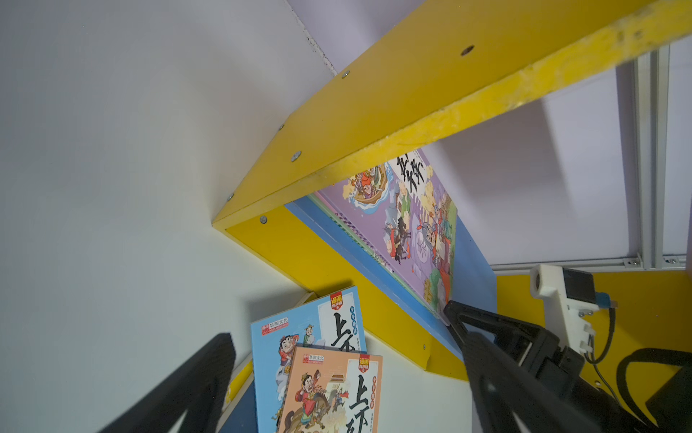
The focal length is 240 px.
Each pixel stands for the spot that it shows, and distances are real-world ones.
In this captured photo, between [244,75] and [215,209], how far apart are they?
18.3 centimetres

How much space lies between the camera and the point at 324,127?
195 mm

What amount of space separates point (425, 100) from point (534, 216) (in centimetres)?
69.8

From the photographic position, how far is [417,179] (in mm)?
303

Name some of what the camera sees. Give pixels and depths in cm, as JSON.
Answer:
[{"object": "purple book", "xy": [411, 224], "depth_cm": 27.4}]

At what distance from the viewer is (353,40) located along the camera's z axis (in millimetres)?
453

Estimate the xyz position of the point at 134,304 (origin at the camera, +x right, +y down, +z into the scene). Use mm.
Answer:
(-185, 78, 209)

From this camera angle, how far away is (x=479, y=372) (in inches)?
3.37

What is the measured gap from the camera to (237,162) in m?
0.301

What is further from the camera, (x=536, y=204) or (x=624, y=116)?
(x=536, y=204)

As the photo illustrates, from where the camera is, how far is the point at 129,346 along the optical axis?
0.662 feet

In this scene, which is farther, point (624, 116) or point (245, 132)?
point (624, 116)

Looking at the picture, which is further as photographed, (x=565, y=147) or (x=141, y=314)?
(x=565, y=147)

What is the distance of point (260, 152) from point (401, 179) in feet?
0.626

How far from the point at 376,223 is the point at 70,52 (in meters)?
0.303

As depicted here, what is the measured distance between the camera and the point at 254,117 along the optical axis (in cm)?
33.0

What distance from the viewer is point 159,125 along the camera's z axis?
24.7cm

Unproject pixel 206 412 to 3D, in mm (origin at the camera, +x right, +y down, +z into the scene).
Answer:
(-47, 64, 81)
